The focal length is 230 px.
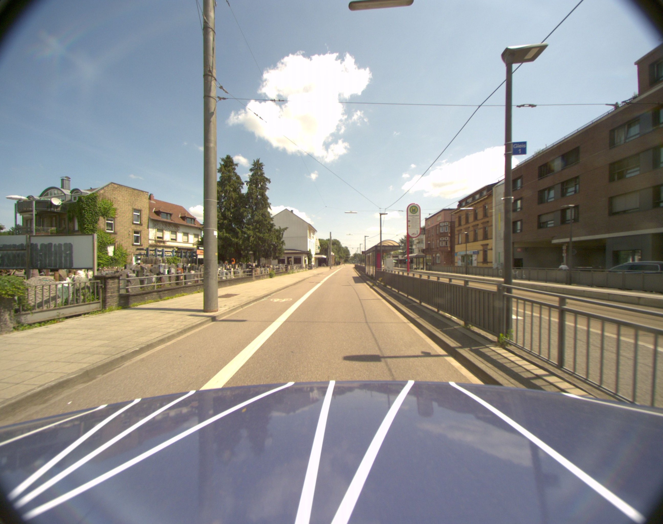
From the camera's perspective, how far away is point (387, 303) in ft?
28.8

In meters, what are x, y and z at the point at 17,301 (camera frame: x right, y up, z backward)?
(-6.25, -0.72, -4.62)

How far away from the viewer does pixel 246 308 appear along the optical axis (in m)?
8.63

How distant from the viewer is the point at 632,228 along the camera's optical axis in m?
18.6

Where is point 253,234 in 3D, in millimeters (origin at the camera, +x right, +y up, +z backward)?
(-9817, 3748, -28853)

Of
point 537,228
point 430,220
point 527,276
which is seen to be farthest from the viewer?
point 430,220

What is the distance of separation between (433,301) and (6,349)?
8.84m

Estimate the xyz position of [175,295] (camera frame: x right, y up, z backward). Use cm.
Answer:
(-624, -122, -921)

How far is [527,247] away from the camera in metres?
32.6

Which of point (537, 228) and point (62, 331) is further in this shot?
point (537, 228)

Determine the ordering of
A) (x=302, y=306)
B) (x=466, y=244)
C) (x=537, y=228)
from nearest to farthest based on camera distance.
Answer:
(x=302, y=306)
(x=537, y=228)
(x=466, y=244)

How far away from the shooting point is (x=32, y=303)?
5.25 metres

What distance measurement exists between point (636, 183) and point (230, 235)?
128ft

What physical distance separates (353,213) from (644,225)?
2540 centimetres

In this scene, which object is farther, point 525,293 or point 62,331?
point 525,293

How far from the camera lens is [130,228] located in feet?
108

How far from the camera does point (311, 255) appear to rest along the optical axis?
172 ft

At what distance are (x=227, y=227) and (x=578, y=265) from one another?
140 feet

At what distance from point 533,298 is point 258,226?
2724 cm

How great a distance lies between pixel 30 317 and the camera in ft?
16.3

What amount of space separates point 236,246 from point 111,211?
17120 mm

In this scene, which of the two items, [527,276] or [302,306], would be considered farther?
[527,276]

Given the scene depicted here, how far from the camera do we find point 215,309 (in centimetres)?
700
